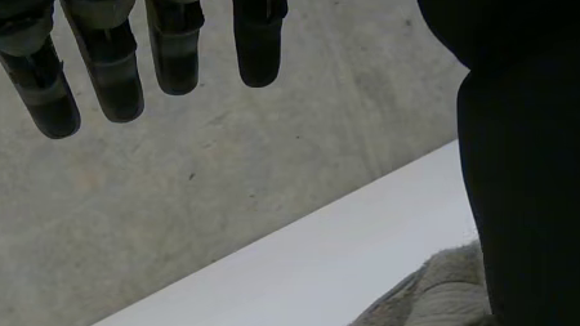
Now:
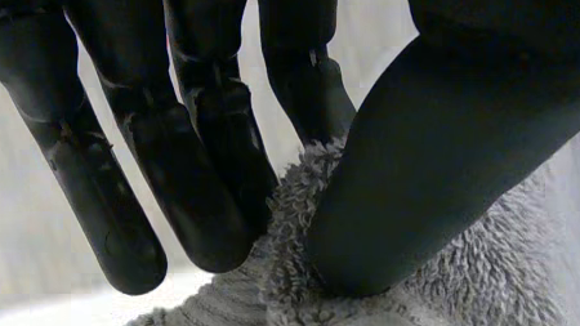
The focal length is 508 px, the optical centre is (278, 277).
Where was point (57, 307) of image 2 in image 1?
[100, 320]
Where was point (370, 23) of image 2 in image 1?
out of view
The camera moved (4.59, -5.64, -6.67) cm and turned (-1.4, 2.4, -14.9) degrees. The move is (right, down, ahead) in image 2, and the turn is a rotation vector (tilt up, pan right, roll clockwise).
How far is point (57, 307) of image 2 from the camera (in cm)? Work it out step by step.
Same point in image 1: (100, 320)
Lens distortion: small
Without the rotation = (100, 320) rotated by (1.4, -2.4, 14.9) degrees = (73, 258)
Parallax in y = 258 - 307 = -49 px
Pixels from centre = 258 - 277 = -19 px
Depth = (focal length · move down - pixels from centre · move ahead) / parallax = (508 · (-5.64) - (-19) · (-6.67)) / (-49) = (-2865.12 - 126.73) / (-49) = -2991.85 / (-49) = 61.1 cm
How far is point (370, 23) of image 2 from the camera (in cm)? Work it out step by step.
Same point in image 1: out of view, so can't triangulate
Depth by eye ≈ 60.3 cm
